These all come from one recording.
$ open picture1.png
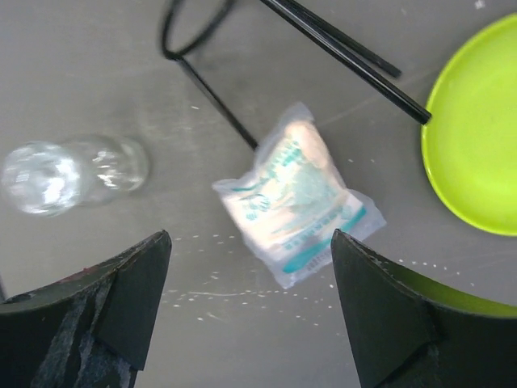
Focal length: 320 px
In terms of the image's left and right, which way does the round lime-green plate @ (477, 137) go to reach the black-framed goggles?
left
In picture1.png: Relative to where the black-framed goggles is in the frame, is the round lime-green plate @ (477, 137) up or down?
down
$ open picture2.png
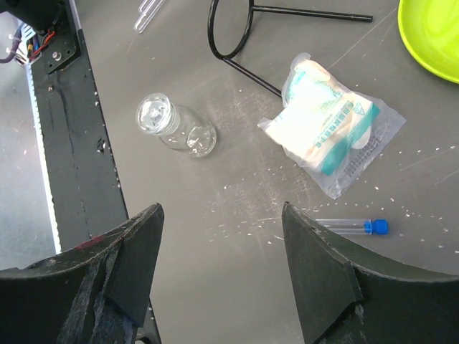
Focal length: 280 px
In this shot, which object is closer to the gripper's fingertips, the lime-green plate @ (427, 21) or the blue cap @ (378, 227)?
blue cap
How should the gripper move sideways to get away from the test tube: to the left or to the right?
left
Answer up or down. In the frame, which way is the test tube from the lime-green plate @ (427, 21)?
down
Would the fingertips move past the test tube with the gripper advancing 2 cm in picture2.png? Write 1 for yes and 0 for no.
0
